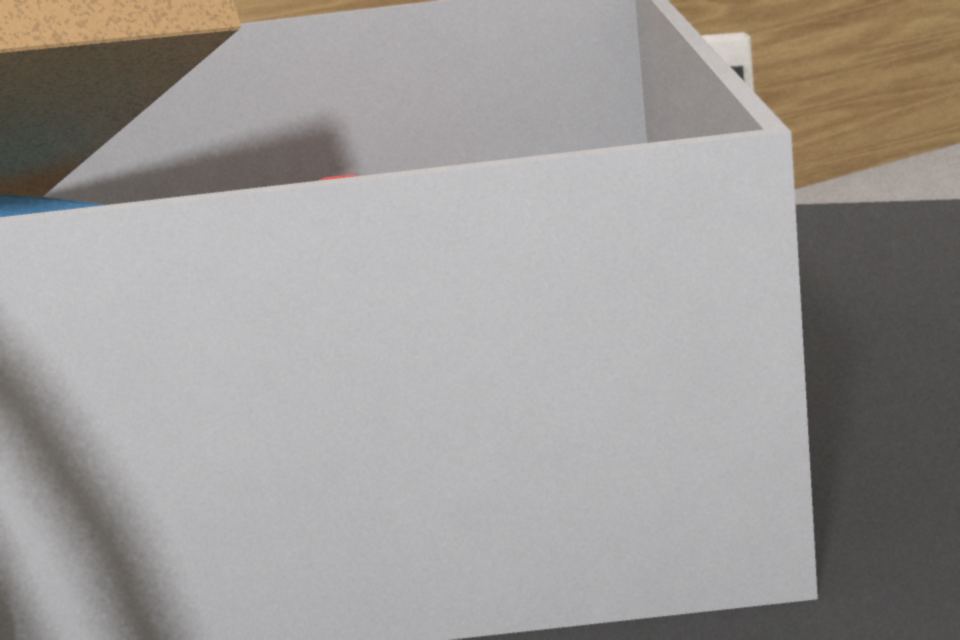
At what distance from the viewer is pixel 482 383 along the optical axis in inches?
16.03

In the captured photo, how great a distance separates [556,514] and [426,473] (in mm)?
34

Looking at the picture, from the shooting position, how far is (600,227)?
15.58 inches

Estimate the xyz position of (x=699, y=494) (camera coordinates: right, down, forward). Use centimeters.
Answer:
(5.4, 4.3, 41.7)

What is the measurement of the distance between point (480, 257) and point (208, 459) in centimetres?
8.3

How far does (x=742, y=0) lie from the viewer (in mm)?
4167

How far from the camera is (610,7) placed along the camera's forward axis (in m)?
0.673

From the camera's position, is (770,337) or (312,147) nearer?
(770,337)

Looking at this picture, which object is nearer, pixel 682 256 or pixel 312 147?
pixel 682 256

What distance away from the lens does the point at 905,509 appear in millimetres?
470

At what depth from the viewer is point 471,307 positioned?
0.401 m

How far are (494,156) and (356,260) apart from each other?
0.300 meters

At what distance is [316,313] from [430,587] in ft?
0.251

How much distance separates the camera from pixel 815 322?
62.4 cm

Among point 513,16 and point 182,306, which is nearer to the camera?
point 182,306

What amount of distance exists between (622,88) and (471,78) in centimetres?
6.1

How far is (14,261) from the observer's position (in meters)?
0.396

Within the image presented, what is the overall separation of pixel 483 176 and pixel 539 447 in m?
0.069

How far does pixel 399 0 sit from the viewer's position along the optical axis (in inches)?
145.34

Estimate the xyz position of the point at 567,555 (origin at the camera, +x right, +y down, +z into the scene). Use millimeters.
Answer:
(22, 58, 422)

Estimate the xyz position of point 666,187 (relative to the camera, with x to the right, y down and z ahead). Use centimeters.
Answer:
(4.3, -3.1, 39.3)
